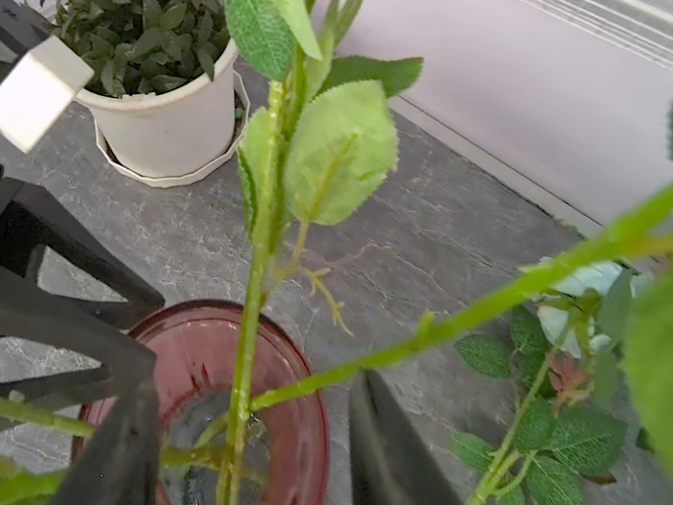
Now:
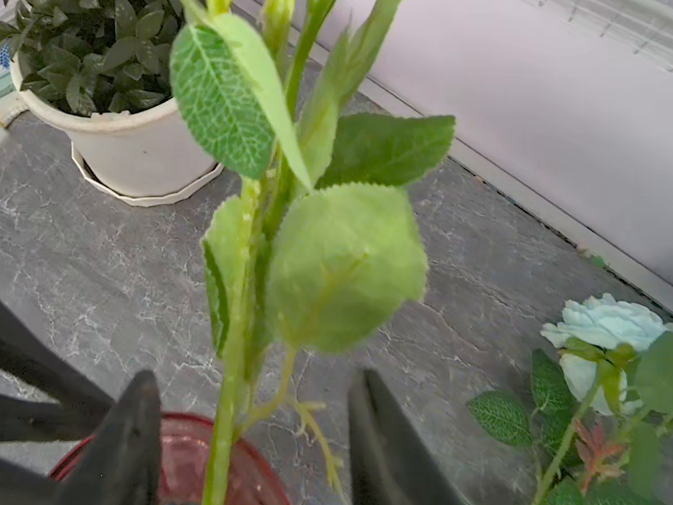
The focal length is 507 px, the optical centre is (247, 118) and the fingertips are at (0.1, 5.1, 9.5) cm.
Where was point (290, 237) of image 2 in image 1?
[303, 132]
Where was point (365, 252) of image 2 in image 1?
[355, 133]
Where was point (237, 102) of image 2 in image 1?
[268, 26]
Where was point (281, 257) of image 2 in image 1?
[296, 149]
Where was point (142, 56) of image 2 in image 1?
[166, 45]
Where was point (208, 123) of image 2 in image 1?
[249, 41]
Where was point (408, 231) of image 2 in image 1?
[383, 113]
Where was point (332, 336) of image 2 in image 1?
[334, 211]
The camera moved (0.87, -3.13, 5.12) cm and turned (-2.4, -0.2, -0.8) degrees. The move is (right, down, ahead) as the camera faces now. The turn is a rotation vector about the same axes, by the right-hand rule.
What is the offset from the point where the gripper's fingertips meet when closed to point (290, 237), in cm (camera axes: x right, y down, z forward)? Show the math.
In image 1: (303, 132)
Lens distortion: small
Corrected for the turn = (303, 132) rotated by (2.4, 0.2, 0.8) degrees = (305, 112)
Shift in y = 112 - 237 = -125 px
Pixels from centre = 112 - 118 = -6 px
Depth = (focal length * move down - pixels from centre * move ahead) / shift = (507 * (-3.13) - (-6) * 5.12) / (-125) = (-1586.91 - (-30.72)) / (-125) = -1556.19 / (-125) = 12.4 cm
Right of the camera: about 1.1 cm
Down from the camera: about 2.7 cm
Offset = (right, down, depth) - fingertips = (1.1, 2.7, 12.4) - (0.1, 5.1, 9.5) = (1.0, -2.4, 2.9) cm
Is that point where the fingertips would close? no
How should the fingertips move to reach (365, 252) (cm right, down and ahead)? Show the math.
In image 1: (355, 133)
Lens distortion: small
Corrected for the turn = (355, 133) rotated by (2.4, 0.2, 0.8) degrees = (357, 113)
Shift in y = 113 - 252 = -139 px
Pixels from centre = 113 - 118 = -5 px
Depth = (focal length * move down - pixels from centre * move ahead) / shift = (507 * (-3.13) - (-5) * 5.12) / (-139) = (-1586.91 - (-25.6)) / (-139) = -1561.31 / (-139) = 11.2 cm
Right of the camera: about 2.6 cm
Down from the camera: about 2.8 cm
Offset = (right, down, depth) - fingertips = (2.6, 2.8, 11.2) - (0.1, 5.1, 9.5) = (2.5, -2.3, 1.7) cm
Is that point where the fingertips would close? no
